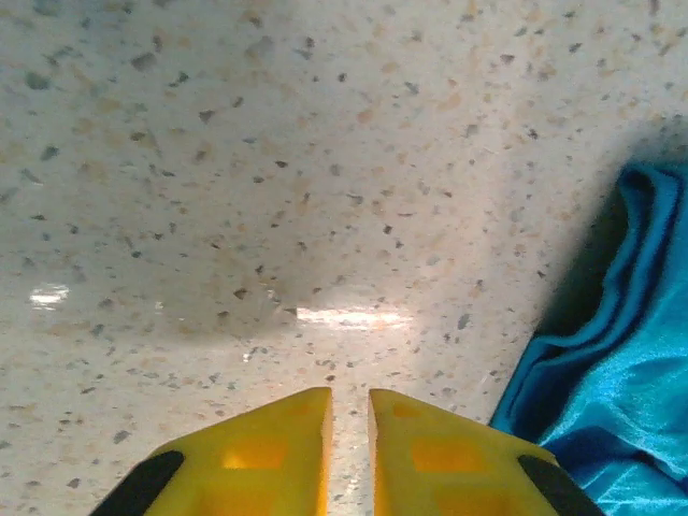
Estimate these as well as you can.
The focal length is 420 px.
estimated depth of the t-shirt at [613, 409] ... 5.4 inches
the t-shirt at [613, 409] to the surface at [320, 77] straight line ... 5.5 inches
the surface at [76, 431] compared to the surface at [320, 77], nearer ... the surface at [320, 77]
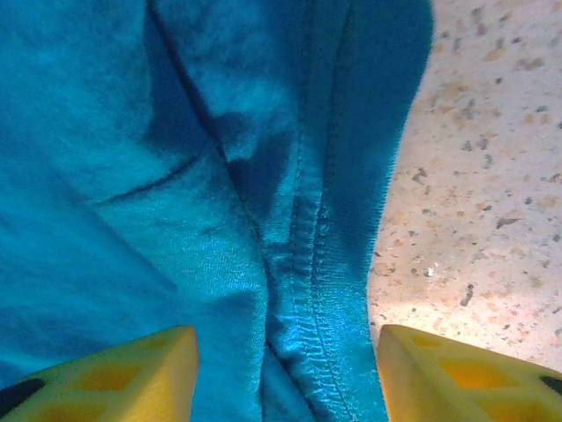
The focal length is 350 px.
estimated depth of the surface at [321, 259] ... 3.7 inches
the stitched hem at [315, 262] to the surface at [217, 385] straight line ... 2.3 inches
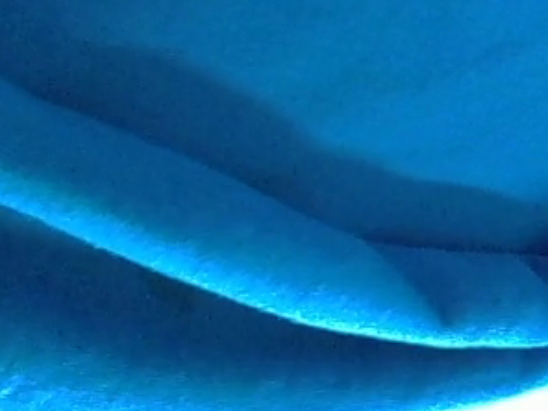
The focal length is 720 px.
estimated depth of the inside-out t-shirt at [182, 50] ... 4.6 inches
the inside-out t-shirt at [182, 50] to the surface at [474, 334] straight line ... 3.8 inches
